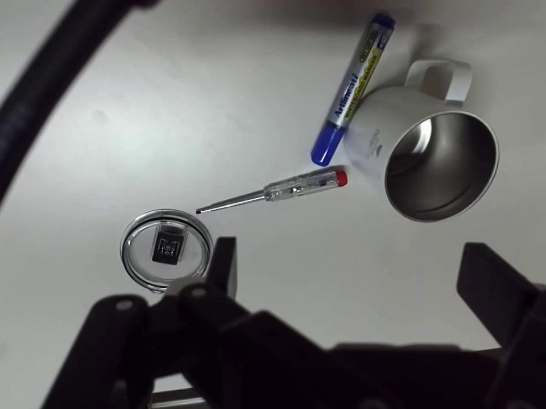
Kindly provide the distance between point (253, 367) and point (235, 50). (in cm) Around 28.8 cm, point to point.
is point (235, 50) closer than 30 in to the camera Yes.
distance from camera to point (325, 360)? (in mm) I'd say 82 mm.
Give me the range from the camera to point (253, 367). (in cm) 8.8 cm from the camera.
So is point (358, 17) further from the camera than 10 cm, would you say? Yes.
